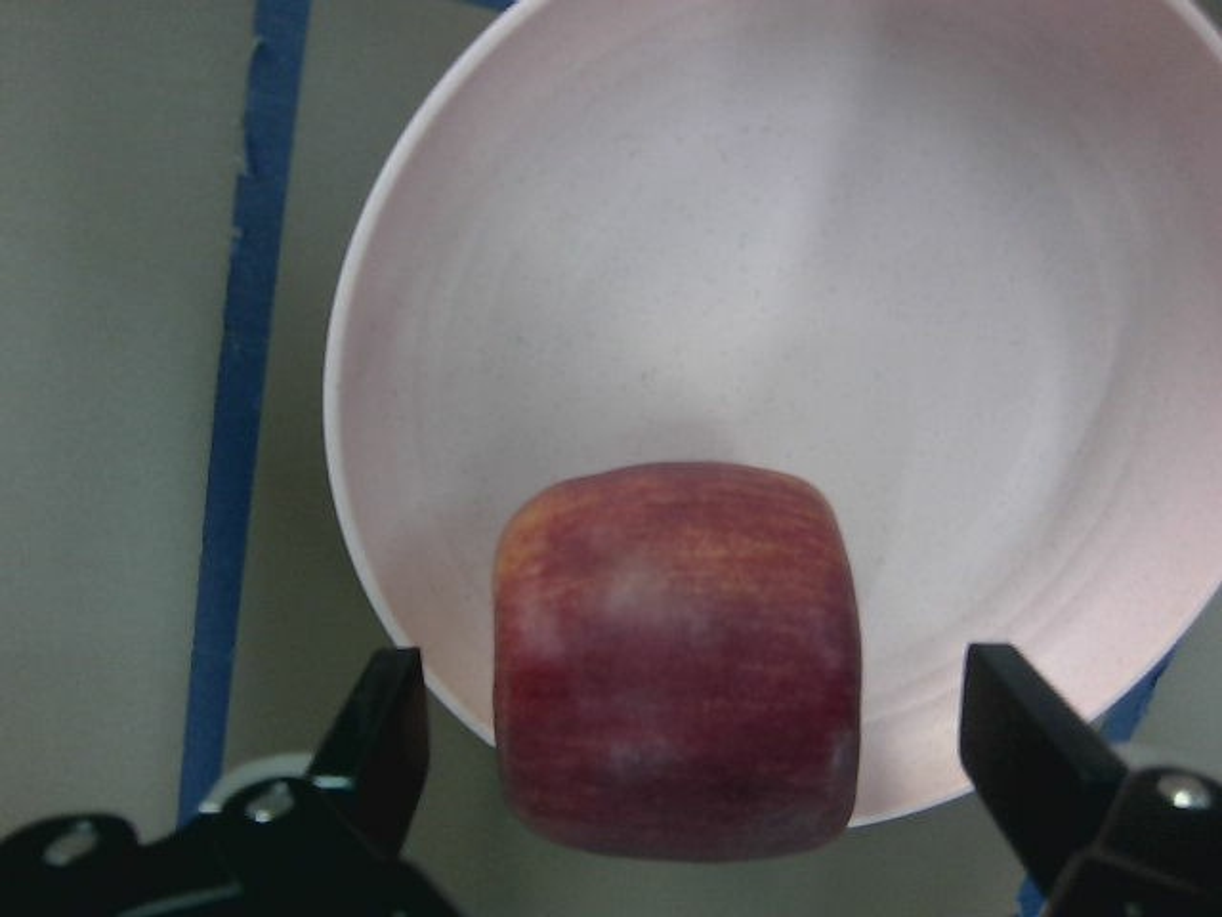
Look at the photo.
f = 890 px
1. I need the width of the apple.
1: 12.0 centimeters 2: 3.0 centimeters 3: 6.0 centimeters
3: 6.0 centimeters
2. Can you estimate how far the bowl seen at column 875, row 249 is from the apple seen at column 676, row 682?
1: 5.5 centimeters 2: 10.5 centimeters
2: 10.5 centimeters
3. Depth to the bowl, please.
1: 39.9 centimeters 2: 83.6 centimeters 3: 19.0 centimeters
3: 19.0 centimeters
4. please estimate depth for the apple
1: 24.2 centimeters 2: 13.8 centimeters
2: 13.8 centimeters
